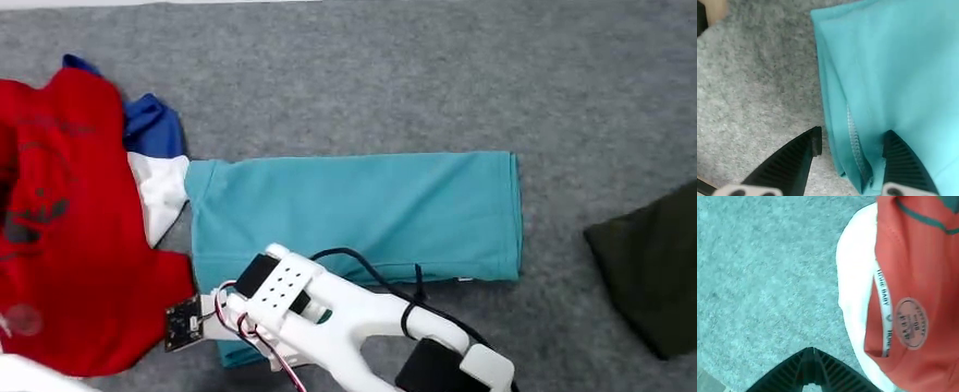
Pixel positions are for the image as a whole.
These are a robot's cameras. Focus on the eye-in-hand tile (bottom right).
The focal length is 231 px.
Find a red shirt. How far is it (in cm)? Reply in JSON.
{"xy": [931, 268], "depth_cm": 16.4}
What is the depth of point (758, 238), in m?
0.226
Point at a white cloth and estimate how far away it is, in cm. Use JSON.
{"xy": [855, 289], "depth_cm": 19.5}
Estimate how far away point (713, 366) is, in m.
0.252
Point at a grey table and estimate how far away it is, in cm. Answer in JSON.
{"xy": [752, 268], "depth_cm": 23.1}
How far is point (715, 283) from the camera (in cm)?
23.9
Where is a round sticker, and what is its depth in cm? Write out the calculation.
Pixel: (913, 323)
Edge pixels: (910, 298), (910, 349)
Size in pixels = 349 - 298 = 51 px
Physical size ≈ 3.6 cm
Depth = focal length * physical size / size in pixels = 231 * 3.6 / 51 = 16.3 cm
